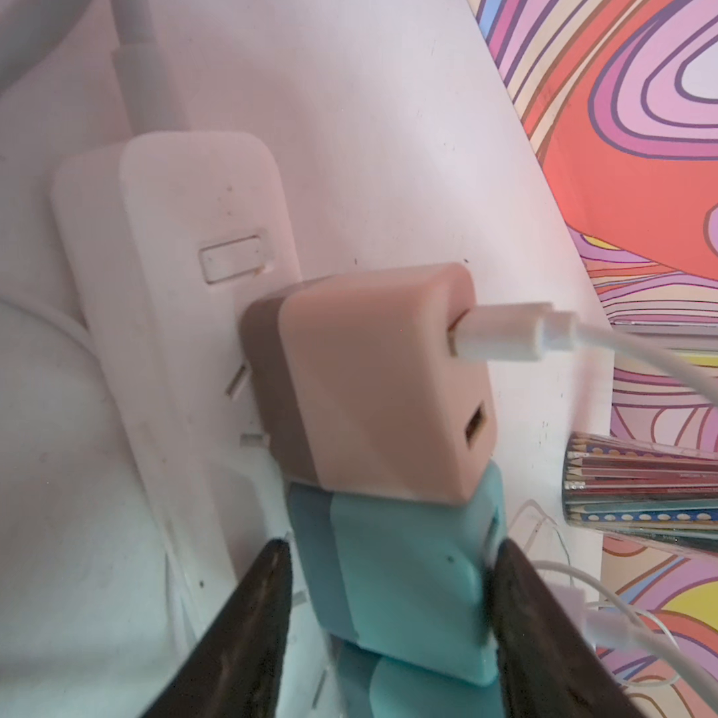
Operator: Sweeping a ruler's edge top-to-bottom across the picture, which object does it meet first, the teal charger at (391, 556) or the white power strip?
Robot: The white power strip.
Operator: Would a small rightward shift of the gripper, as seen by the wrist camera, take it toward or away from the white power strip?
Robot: Away from.
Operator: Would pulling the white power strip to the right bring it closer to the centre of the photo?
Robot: Yes.
